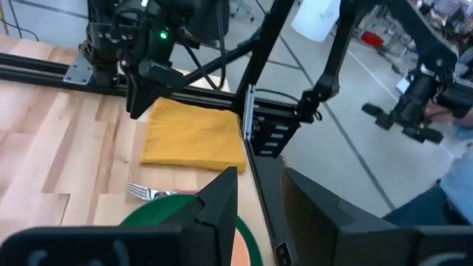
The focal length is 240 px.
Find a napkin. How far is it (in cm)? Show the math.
Location: (193, 139)
Endpoints: (147, 129), (241, 139)
Apparent size = sqrt((241 - 147)**2 + (139 - 129)**2) = 95 px
True size ~ 24.6 cm
Distance = focal length * true size / apparent size = 240 * 24.6 / 95 = 62.1 cm
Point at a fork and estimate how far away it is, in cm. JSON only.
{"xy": [148, 194], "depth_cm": 48.7}
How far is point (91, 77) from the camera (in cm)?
59.9
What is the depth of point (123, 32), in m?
0.366
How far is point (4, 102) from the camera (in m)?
0.516
